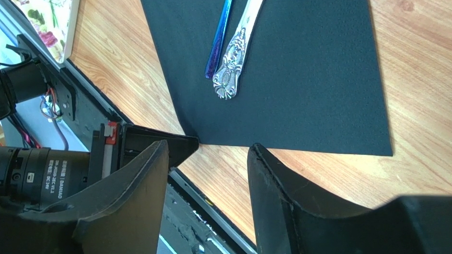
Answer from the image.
**Question:** gripper to the black paper napkin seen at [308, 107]: go left or go right?
Options: left | right
**Answer:** right

**Question:** left or right for the silver knife
Options: right | left
**Answer:** right

**Question:** What is the depth gap between the gripper fingertips and the silver knife, along the approach direction only?
Options: 0.21 m | 0.05 m | 0.10 m
**Answer:** 0.10 m

